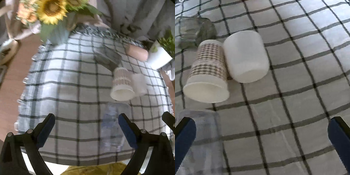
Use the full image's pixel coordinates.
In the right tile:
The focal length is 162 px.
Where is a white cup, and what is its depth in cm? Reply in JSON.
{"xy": [246, 56], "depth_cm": 23.5}
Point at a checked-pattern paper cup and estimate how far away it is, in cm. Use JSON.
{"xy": [207, 76], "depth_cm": 22.1}
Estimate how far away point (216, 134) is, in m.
0.240
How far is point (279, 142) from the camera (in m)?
0.224
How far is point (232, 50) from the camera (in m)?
0.243
